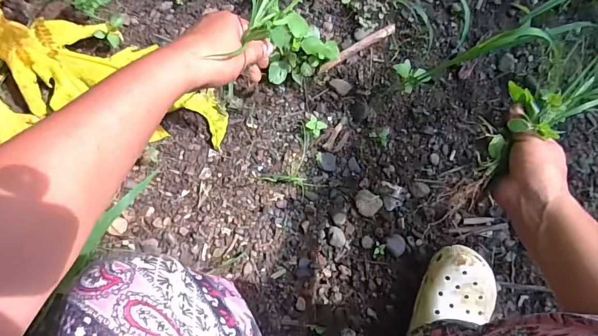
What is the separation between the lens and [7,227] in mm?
187

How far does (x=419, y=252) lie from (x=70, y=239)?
500mm

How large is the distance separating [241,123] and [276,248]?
0.664 feet

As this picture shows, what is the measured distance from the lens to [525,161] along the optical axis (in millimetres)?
373

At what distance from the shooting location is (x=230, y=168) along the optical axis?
588mm

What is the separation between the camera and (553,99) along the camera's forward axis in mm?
398

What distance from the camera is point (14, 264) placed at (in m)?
0.192

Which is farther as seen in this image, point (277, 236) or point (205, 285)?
point (277, 236)

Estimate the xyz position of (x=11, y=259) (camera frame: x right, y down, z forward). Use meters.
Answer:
(-0.144, 0.046, 0.190)

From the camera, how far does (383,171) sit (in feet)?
2.060

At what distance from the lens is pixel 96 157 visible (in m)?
0.238

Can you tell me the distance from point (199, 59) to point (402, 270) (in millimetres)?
450

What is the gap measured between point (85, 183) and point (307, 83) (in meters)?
0.438

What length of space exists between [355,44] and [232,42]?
0.331 m

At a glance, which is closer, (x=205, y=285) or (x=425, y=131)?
(x=205, y=285)

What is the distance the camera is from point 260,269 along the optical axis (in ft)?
1.898

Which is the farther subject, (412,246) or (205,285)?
(412,246)

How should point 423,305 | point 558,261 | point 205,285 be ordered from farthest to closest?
1. point 423,305
2. point 558,261
3. point 205,285

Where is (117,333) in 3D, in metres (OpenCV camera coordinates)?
(-0.116, 0.107, 0.245)

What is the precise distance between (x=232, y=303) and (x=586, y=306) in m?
0.294

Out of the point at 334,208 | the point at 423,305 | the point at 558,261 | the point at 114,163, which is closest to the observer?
the point at 114,163

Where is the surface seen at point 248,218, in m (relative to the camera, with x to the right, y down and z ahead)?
(-0.078, 0.078, 0.586)

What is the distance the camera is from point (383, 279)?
59.7cm
